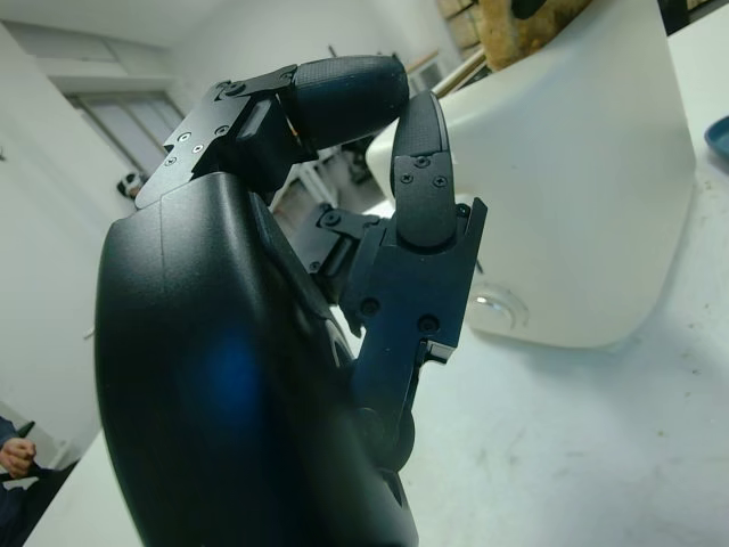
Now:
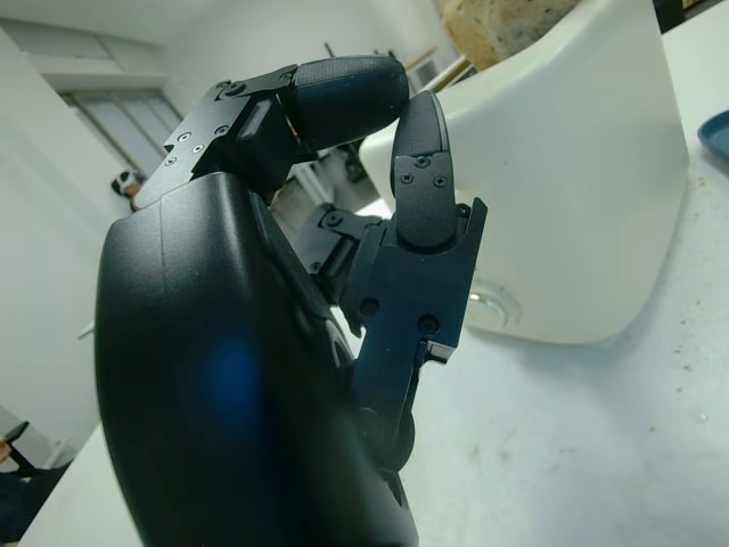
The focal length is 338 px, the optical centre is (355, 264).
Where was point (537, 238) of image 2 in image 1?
[544, 241]
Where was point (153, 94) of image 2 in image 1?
[158, 96]
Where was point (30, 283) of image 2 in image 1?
[35, 283]
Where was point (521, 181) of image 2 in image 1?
[529, 184]
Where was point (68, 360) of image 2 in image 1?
[73, 361]
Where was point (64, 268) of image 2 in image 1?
[69, 269]
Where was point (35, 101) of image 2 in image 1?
[41, 104]
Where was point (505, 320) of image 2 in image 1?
[512, 324]
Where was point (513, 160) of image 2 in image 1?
[521, 163]
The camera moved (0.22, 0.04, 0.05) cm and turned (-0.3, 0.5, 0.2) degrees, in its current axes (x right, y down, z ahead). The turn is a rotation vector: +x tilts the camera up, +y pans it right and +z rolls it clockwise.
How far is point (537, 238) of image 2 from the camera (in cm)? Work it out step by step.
Same point in image 1: (544, 241)
Lens distortion: small
With the camera's turn undone = (544, 241) rotated by (0.3, -0.5, -0.2) degrees = (540, 239)
Parallax in x = 540 − 537 = 3 px, too small to triangulate
Depth by eye ≈ 16.2 cm
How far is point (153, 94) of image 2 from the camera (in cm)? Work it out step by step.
Same point in image 1: (158, 96)
Lens distortion: small
With the camera's turn undone = (158, 96) rotated by (0.3, -0.5, -0.2) degrees = (153, 94)
Parallax in x = 153 − 153 = 0 px, too small to triangulate
Depth by eye ≈ 293.0 cm
